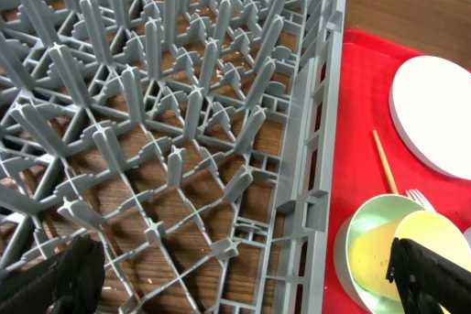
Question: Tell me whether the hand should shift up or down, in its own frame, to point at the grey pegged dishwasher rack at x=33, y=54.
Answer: Up

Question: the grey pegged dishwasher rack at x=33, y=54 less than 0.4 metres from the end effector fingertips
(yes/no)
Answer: Yes

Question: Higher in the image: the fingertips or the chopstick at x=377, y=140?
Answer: The chopstick at x=377, y=140

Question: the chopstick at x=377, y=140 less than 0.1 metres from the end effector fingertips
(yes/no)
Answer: No

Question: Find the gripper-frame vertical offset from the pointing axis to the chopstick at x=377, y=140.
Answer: Down 0.077 metres

